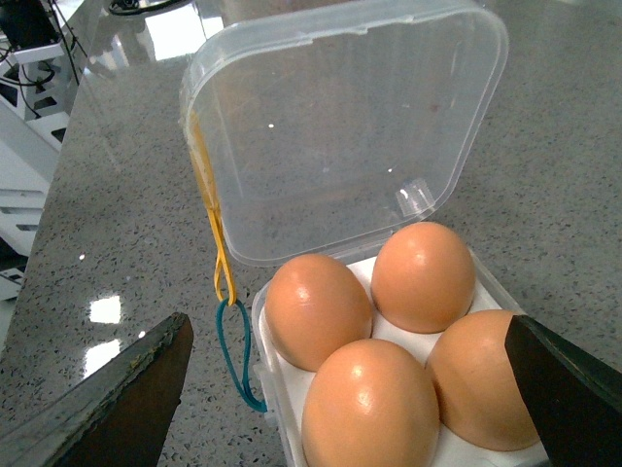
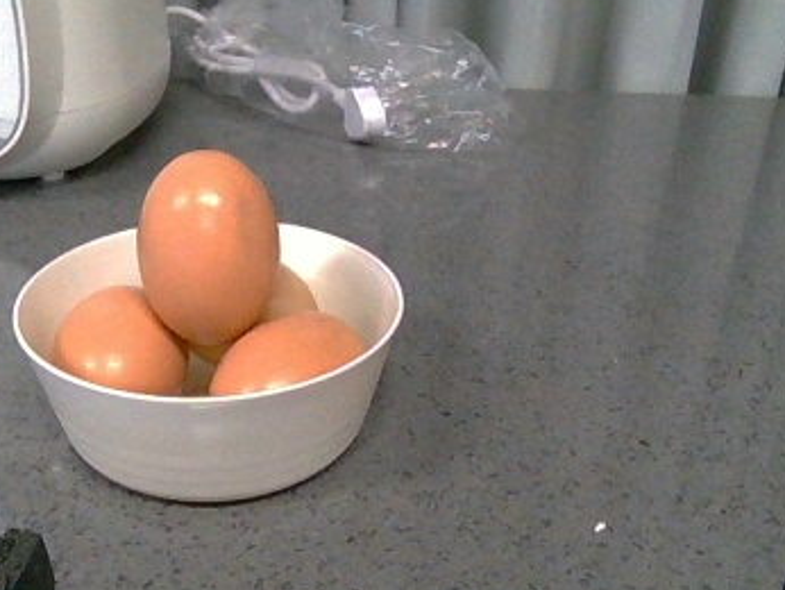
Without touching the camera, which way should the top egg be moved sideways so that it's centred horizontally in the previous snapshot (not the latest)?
Left
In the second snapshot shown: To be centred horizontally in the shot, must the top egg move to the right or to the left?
Right
